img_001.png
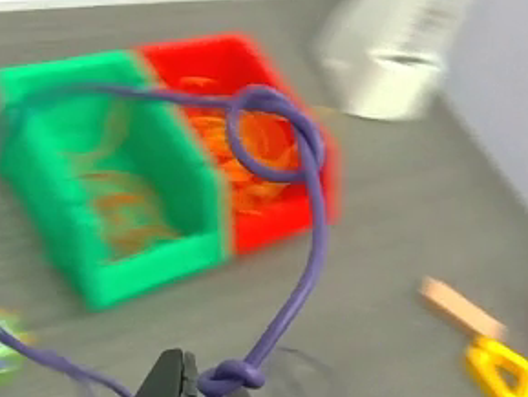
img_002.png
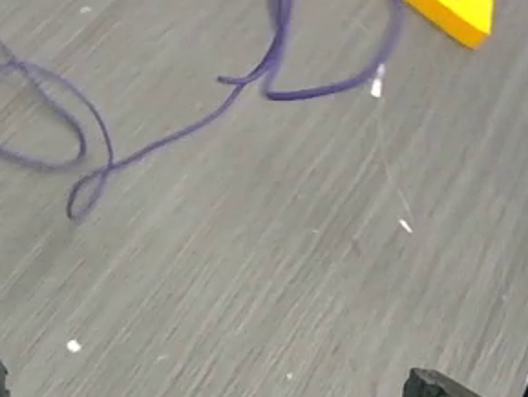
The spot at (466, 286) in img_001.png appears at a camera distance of 755 mm.
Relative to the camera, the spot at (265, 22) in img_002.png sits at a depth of 444 mm.
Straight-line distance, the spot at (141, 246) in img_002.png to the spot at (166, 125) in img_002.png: 67 mm.
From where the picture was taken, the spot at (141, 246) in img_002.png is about 350 mm away.
